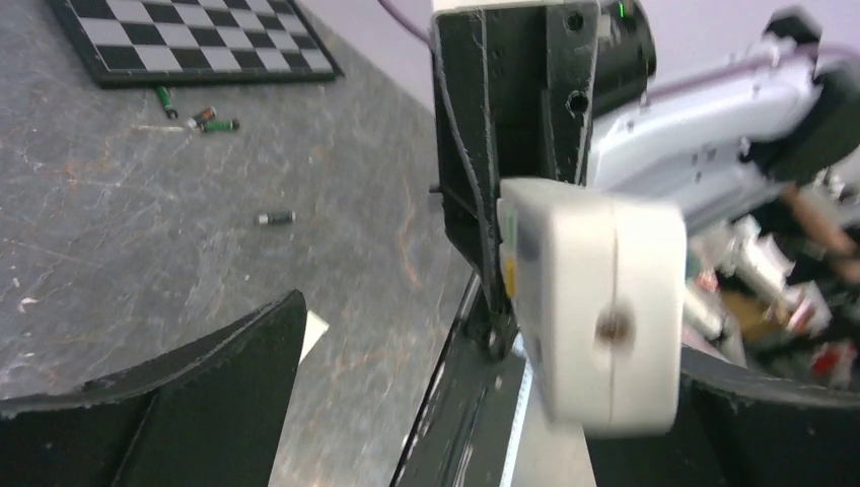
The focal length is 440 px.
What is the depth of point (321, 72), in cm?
62.8
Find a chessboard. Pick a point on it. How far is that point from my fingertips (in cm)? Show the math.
Where the fingertips would meet: pixel (431, 299), depth ≈ 14.9 cm
Chessboard: pixel (147, 43), depth ≈ 48.1 cm
Ahead = object depth − fingertip depth = 48.1 − 14.9 = 33.2 cm
Right of the fingertips ≈ -31.9 cm
Down from the fingertips ≈ -24.2 cm
Total distance = √(ahead² + right² + down²) = √(33.2² + (-31.9)² + (-24.2)²) = 52.0 cm
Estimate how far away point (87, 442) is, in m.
0.06
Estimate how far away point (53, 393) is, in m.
0.31
